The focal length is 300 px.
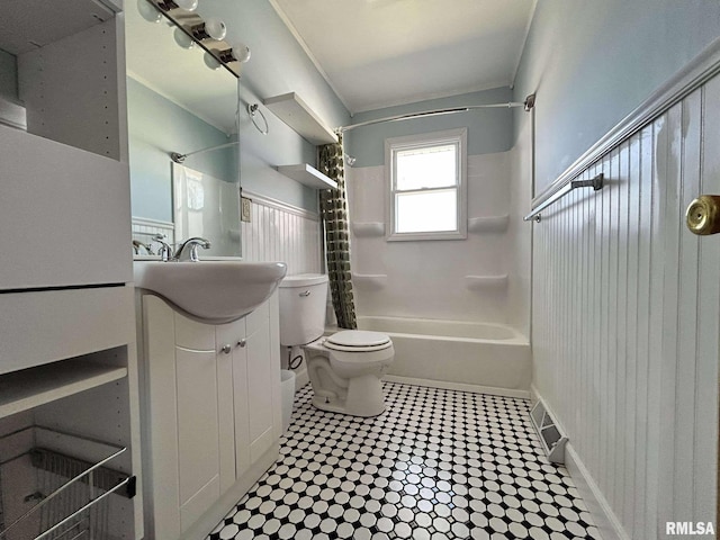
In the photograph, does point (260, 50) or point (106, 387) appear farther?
point (260, 50)

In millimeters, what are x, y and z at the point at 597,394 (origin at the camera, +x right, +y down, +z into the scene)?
(803, 419, 1001)

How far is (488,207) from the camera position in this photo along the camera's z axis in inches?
104

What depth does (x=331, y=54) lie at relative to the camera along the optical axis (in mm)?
2199

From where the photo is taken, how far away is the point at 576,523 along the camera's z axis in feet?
3.23

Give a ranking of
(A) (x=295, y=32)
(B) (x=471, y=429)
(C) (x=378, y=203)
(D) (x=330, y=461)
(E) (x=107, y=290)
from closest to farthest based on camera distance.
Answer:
(E) (x=107, y=290), (D) (x=330, y=461), (B) (x=471, y=429), (A) (x=295, y=32), (C) (x=378, y=203)

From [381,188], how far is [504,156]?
111 cm

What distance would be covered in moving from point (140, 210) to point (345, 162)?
2.03 m

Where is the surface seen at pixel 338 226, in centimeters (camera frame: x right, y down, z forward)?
(-18, -35, 237)

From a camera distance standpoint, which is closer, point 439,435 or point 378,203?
point 439,435

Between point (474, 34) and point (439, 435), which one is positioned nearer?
point (439, 435)

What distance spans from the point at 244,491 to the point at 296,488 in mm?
192

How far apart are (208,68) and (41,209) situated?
1.21 m

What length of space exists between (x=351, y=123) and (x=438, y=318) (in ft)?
6.94

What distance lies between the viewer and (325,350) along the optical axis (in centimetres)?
173

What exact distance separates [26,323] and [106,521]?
60 centimetres

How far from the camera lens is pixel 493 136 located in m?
2.61

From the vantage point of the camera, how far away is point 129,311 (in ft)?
2.28

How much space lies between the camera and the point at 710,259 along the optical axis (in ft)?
1.88

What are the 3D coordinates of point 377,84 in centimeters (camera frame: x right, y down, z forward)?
(15, -160, 256)

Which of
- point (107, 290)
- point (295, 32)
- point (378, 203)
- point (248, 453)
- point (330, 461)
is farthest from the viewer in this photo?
point (378, 203)

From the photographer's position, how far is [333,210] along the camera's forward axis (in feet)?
7.80

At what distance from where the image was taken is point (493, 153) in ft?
8.56
